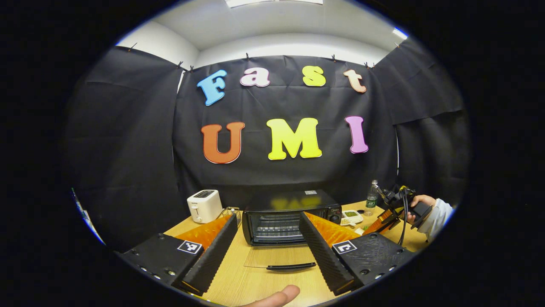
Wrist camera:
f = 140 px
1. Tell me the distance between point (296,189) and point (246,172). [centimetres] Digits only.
32
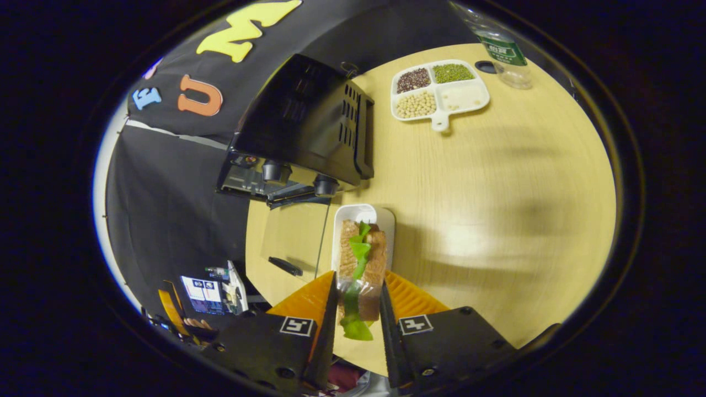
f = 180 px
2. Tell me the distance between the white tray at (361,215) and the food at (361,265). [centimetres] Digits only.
13
